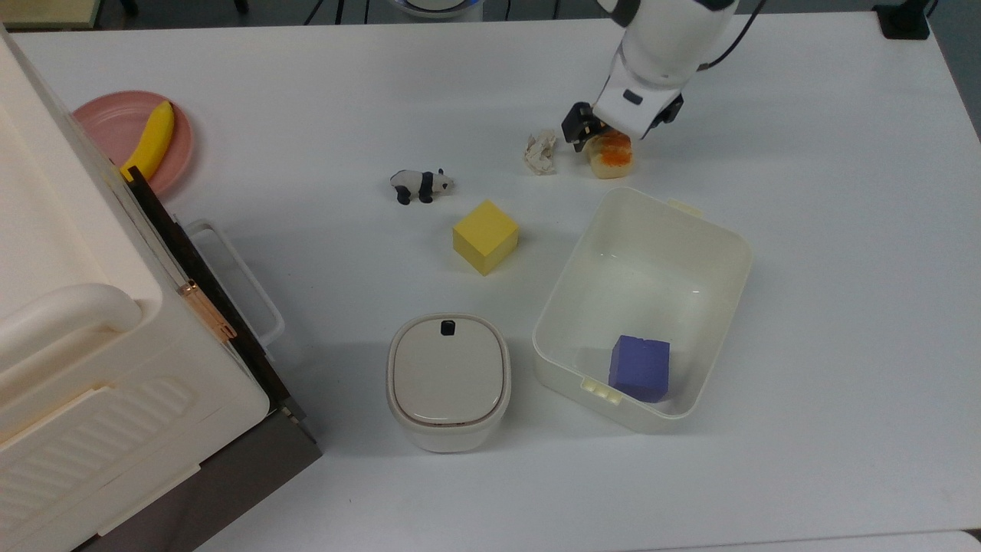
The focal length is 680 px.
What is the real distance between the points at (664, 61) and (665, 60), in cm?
0.5
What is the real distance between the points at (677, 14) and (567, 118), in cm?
25.8
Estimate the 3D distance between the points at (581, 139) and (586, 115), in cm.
6.0
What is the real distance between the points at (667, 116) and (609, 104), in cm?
18.4
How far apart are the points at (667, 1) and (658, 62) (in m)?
0.08
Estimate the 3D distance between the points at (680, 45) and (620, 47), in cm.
9.6
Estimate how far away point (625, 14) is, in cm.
69.7
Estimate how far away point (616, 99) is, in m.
0.75
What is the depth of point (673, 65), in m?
0.71
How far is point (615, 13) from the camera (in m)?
0.70
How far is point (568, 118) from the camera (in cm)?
88.3
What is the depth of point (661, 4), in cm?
64.6
